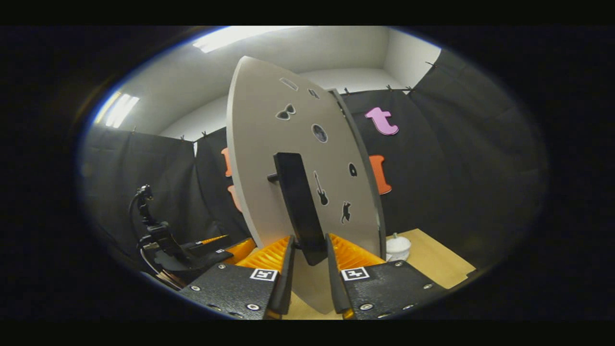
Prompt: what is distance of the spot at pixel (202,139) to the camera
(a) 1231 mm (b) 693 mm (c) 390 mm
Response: (b) 693 mm

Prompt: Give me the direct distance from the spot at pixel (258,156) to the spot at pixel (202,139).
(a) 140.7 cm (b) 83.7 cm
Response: (b) 83.7 cm

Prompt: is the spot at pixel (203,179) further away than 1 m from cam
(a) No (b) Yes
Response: (a) No

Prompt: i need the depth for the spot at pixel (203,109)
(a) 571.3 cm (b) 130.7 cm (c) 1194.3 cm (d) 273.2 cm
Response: (b) 130.7 cm

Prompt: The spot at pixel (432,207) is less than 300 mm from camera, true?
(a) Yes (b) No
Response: (b) No

